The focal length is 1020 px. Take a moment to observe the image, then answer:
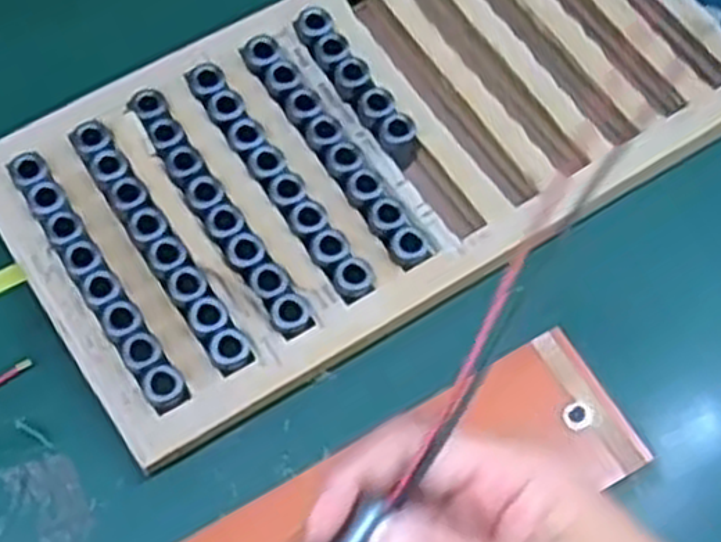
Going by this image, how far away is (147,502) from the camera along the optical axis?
1.431 feet

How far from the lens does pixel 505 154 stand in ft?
1.641

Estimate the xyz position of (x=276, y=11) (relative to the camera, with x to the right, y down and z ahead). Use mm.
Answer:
(-42, -129, 513)

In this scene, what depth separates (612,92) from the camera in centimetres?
51.8

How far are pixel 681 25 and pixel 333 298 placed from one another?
0.785 feet

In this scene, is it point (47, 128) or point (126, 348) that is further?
point (47, 128)

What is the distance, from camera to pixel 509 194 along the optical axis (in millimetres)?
499

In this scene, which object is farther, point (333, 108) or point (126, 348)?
point (333, 108)

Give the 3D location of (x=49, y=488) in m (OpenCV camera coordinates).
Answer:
(-0.134, 0.094, 0.433)

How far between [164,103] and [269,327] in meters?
0.124

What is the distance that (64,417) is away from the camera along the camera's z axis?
0.447 metres

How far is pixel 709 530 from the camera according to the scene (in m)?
0.451

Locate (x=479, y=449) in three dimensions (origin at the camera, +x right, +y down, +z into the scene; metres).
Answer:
(0.038, 0.058, 0.328)

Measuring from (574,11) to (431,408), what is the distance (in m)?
0.282

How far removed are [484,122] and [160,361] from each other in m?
0.197

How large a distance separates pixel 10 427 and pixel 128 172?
0.126 metres

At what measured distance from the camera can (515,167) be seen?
0.497 metres

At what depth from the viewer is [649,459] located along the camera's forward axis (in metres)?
0.448

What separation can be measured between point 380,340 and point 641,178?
0.157 m

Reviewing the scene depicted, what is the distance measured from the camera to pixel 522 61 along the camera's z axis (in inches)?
20.34
